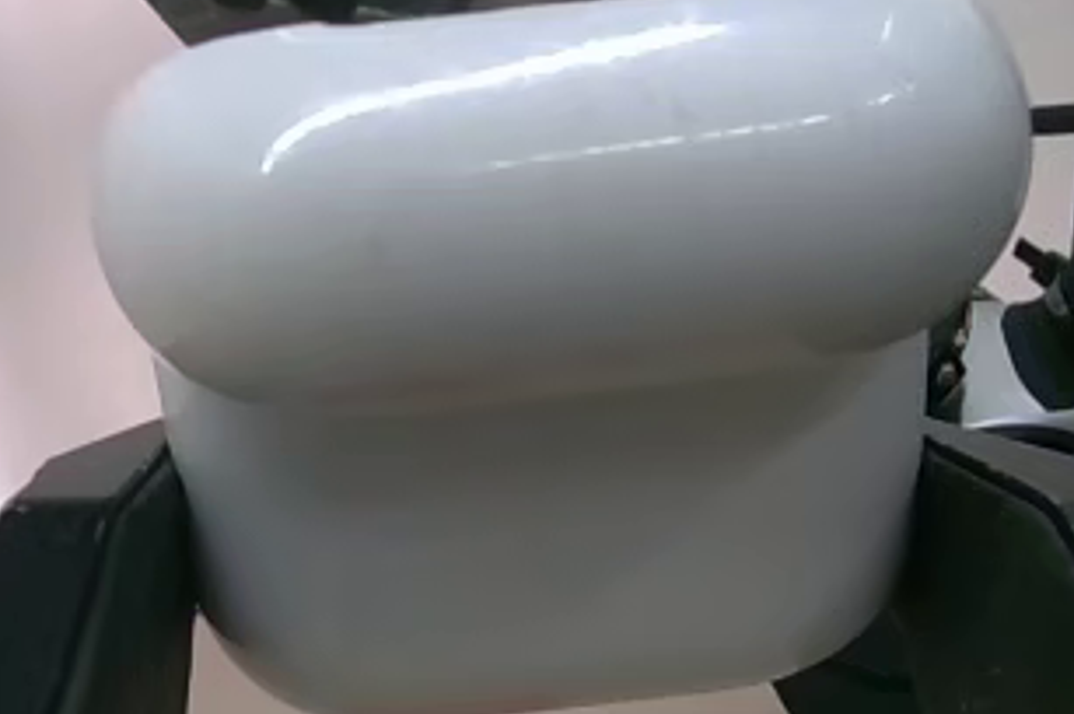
[request] Can you estimate how wide the white case near <554, 365> actually is (inches)? It may not be in the frame, in which case answer "absent".
[reply] 1.8
